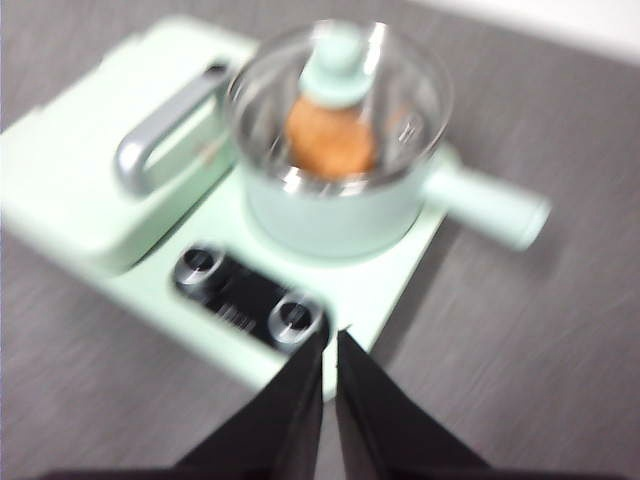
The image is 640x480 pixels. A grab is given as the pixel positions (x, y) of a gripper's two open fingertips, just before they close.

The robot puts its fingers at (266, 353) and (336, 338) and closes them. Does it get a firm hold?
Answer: No

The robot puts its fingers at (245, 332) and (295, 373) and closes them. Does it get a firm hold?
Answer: No

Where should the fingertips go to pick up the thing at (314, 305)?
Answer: [[272, 305], [321, 345]]

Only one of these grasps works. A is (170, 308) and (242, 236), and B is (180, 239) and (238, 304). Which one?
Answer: B

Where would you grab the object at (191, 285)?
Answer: [[167, 248], [238, 305]]

